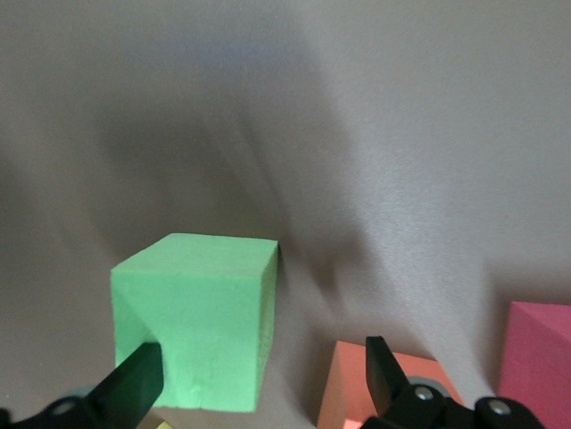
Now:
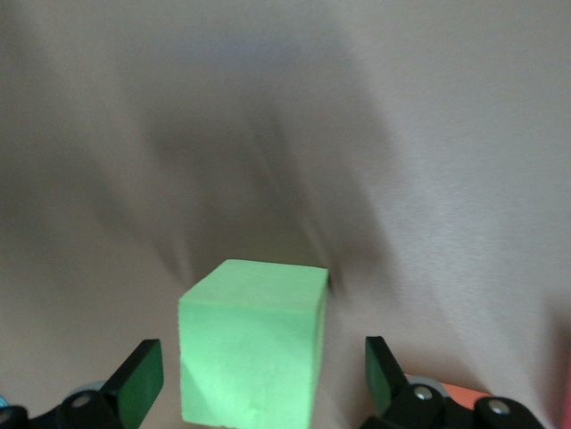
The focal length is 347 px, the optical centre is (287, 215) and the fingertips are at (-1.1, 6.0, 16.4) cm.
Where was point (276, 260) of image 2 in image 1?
[224, 233]
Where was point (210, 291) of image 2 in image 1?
[147, 261]
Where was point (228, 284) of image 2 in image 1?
[169, 255]
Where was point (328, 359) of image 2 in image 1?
[277, 332]
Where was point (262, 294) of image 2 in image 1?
[204, 260]
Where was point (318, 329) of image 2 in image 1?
[266, 299]
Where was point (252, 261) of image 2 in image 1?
[199, 234]
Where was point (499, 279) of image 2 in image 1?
[444, 245]
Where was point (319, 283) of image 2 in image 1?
[268, 253]
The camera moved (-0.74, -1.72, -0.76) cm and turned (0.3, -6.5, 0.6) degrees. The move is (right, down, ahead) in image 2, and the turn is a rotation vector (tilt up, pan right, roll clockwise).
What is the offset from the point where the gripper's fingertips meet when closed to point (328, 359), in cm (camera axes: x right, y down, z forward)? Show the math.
Match in image 1: (277, 332)
Lens distortion: small
With the camera's turn undone = (277, 332) rotated by (-0.3, 6.5, -0.6) degrees = (318, 334)
Shift in y = 334 - 359 = -25 px
Pixels from centre = 334 - 215 = 119 px
Depth = (focal length * move down - pixels from centre * move ahead) / shift = (347 * (-1.72) - 119 * (-0.76)) / (-25) = (-596.84 - (-90.44)) / (-25) = -506.4 / (-25) = 20.3 cm
Right of the camera = (x - centre x) * depth / focal length = (328 - 287) * 20.3 / 347 = 2.4 cm
Down from the camera = (y - centre y) * depth / focal length = (359 - 215) * 20.3 / 347 = 8.4 cm
From the fingertips = (right, down, depth) - fingertips = (2.4, 8.4, 20.3) - (-1.1, 6.0, 16.4) = (3.5, 2.4, 3.9) cm
Between the fingers? no
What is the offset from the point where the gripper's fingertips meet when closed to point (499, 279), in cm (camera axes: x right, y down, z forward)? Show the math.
Match in image 1: (444, 245)
Lens distortion: small
With the camera's turn undone = (444, 245) rotated by (-0.3, 6.5, -0.6) degrees = (495, 247)
Shift in y = 247 - 279 = -32 px
Pixels from centre = 247 - 215 = 32 px
Depth = (focal length * move down - pixels from centre * move ahead) / shift = (347 * (-1.72) - 32 * (-0.76)) / (-32) = (-596.84 - (-24.32)) / (-32) = -572.52 / (-32) = 17.9 cm
Right of the camera ≈ 11.1 cm
Down from the camera ≈ 3.3 cm
From the fingertips = (right, down, depth) - fingertips = (11.1, 3.3, 17.9) - (-1.1, 6.0, 16.4) = (12.2, -2.7, 1.5) cm
Between the fingers? no
